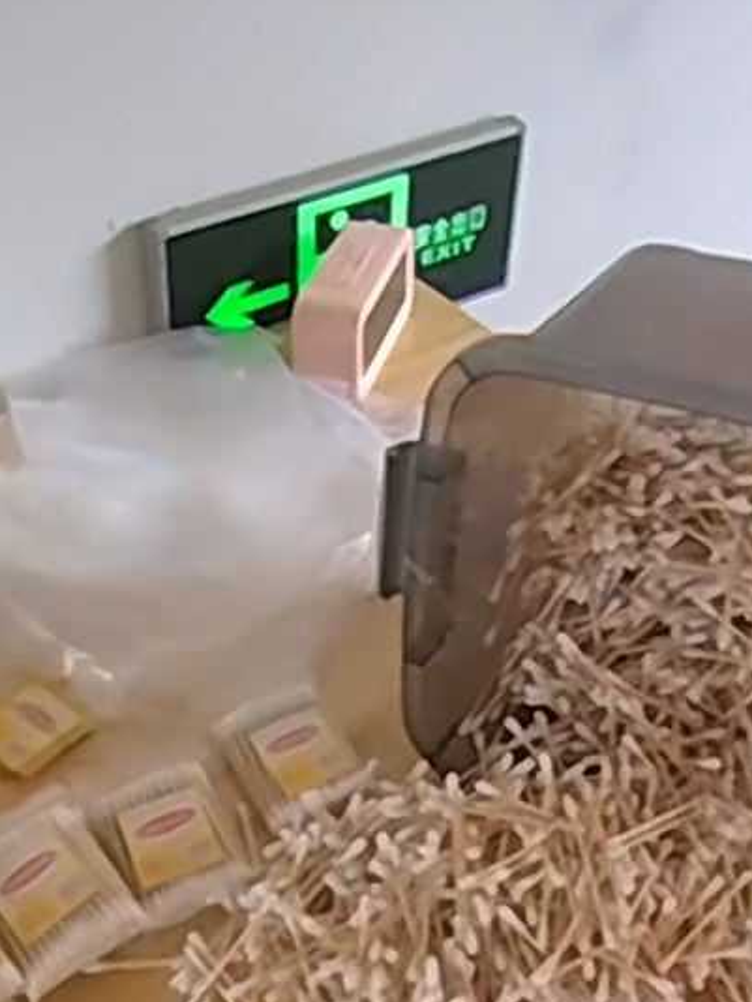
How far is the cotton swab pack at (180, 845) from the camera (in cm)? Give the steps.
Opposite edges: (138, 779), (203, 907)
True size ≈ 6.8 cm
Apparent size = √((203 - 138)² + (907 - 779)²) = 144 px
Focal length ≈ 1330 px
Distance from the camera = focal length × true size / apparent size = 1330 × 6.8 / 144 = 62.8 cm
